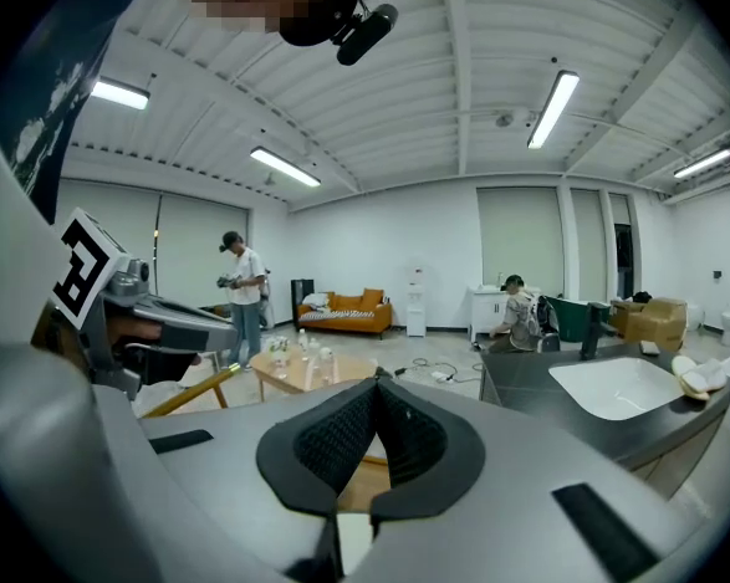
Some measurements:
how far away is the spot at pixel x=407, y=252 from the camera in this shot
about 310 cm
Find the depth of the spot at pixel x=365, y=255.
about 344 cm
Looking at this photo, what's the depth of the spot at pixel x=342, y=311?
about 332 cm
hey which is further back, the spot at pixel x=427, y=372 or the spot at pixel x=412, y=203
the spot at pixel x=412, y=203
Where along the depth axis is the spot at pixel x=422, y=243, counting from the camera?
about 299 cm
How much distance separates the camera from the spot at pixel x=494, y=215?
about 252 cm
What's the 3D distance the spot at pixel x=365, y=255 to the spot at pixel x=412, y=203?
about 125 cm
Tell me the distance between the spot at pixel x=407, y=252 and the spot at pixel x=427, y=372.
about 199 cm
